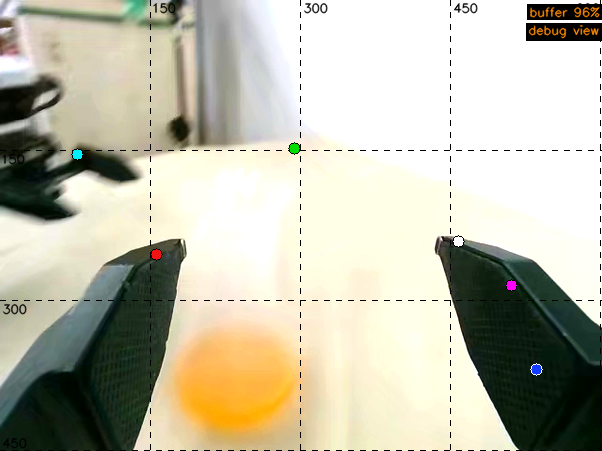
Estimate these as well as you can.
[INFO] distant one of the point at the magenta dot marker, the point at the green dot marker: The point at the green dot marker.
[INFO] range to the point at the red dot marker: 3.3 inches.
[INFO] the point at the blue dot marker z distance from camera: 2.5 inches.
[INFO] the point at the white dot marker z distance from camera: 3.6 inches.
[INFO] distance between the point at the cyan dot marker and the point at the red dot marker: 11.0 inches.
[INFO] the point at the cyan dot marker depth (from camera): 12.2 inches.
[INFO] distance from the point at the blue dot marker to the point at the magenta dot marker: 0.6 inches.
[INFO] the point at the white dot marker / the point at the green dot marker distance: 30.5 inches.
